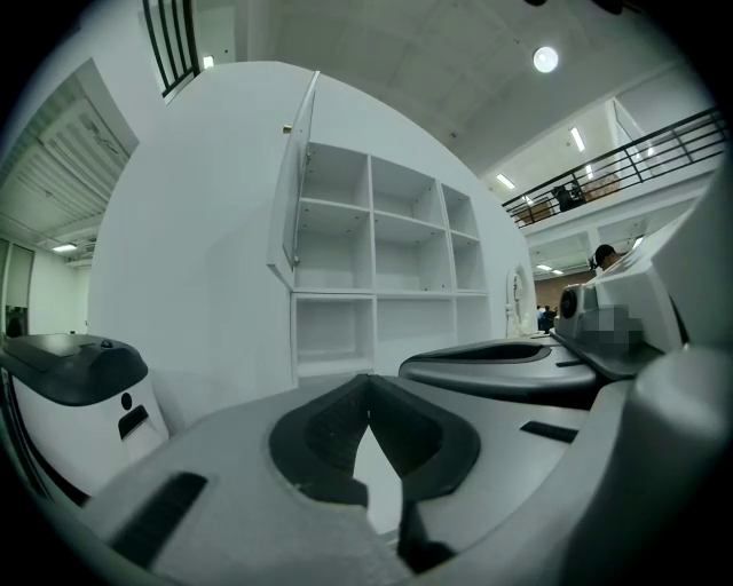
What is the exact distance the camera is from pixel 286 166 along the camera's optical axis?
0.250m

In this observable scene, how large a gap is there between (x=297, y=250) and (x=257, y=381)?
59.7cm

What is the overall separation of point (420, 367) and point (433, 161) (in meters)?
1.648

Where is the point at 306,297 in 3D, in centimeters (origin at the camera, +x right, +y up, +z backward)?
(-18.2, -1.8, -50.5)

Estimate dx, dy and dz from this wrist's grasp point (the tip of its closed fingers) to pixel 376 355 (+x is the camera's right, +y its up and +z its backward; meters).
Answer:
(0.025, -0.170, -0.466)

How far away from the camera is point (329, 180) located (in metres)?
0.796

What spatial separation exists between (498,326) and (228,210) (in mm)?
1938

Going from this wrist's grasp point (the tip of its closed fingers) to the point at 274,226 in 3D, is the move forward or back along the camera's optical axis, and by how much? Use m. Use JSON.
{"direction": "forward", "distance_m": 0.128}

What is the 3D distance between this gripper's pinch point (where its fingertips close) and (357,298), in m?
0.455

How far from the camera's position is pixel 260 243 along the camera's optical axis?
0.676 meters

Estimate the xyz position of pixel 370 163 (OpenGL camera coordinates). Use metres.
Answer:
(0.016, 0.560, -0.655)

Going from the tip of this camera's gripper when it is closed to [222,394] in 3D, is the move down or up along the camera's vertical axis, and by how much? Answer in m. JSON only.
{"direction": "down", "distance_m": 0.387}

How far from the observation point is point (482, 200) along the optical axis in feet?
4.548

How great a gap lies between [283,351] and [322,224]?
567 millimetres

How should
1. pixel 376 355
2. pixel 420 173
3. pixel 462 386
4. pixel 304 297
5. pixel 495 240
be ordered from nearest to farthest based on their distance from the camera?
pixel 462 386 → pixel 304 297 → pixel 376 355 → pixel 420 173 → pixel 495 240

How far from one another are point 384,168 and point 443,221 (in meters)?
0.389

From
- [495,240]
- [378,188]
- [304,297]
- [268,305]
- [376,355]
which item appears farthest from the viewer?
[495,240]

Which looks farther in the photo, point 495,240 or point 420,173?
point 495,240

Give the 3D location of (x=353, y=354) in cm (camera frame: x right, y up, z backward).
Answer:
(-5.8, -27.3, -71.9)

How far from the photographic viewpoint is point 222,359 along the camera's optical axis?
567 mm

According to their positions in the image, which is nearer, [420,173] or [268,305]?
[268,305]

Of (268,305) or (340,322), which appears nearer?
(268,305)

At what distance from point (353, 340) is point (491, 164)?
4.983 m

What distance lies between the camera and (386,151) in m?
0.997

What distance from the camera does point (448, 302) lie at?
1020mm

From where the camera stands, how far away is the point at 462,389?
6.7cm

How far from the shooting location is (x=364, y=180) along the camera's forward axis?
68.2cm
